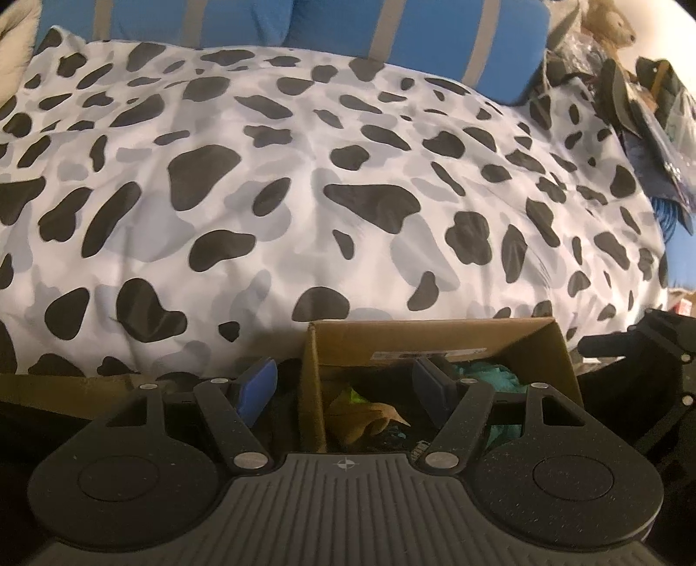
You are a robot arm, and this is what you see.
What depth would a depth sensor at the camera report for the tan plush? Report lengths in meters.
0.290
